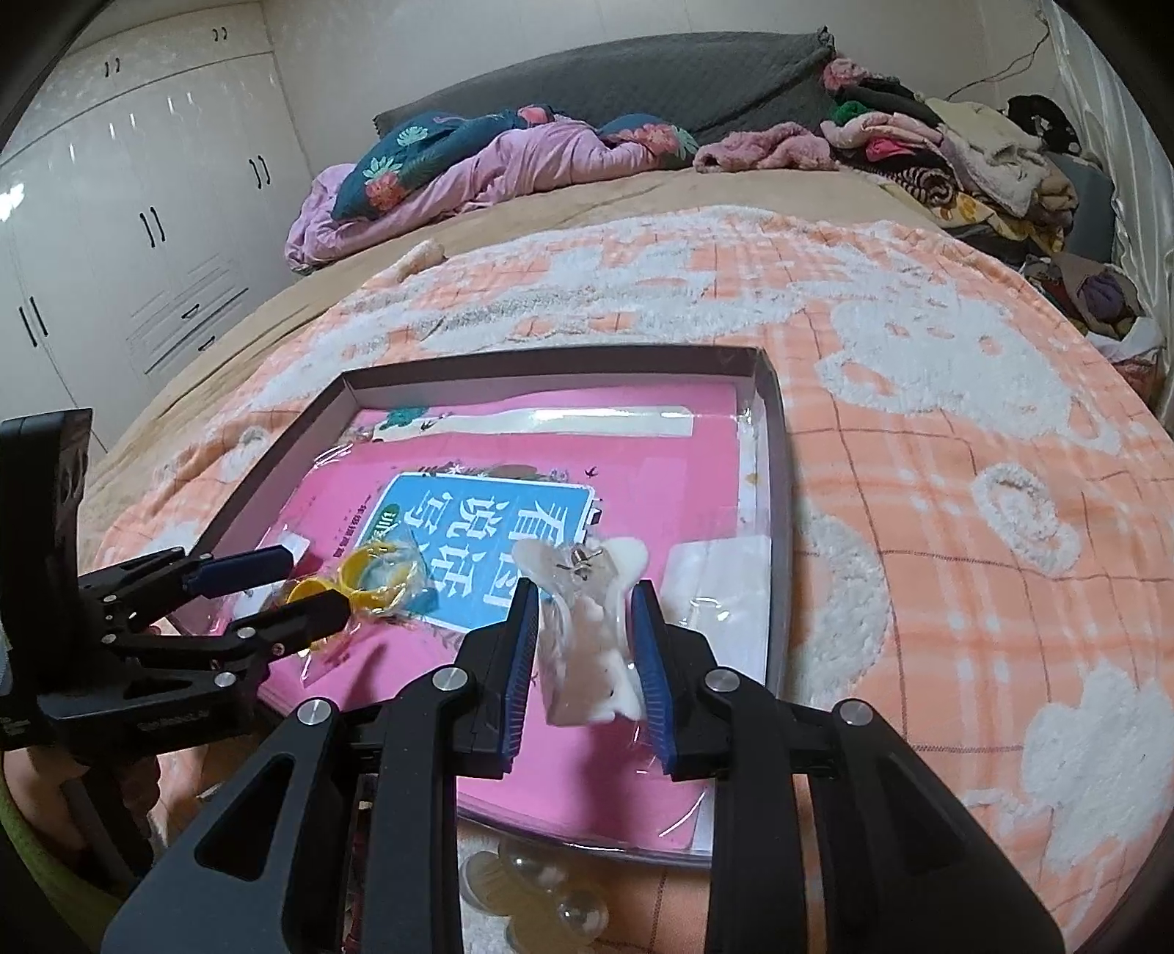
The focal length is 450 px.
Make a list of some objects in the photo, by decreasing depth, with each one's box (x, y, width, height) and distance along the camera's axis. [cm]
purple blanket: [285, 117, 372, 156], 110.5 cm
pink fluffy cloth: [693, 122, 145, 50], 93.8 cm

